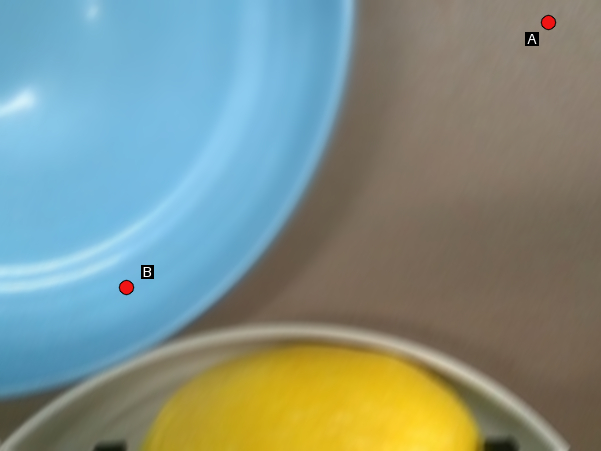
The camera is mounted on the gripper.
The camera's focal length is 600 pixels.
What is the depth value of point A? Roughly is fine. roughly 16 centimetres
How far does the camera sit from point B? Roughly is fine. roughly 17 centimetres
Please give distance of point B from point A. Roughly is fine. roughly 14 centimetres
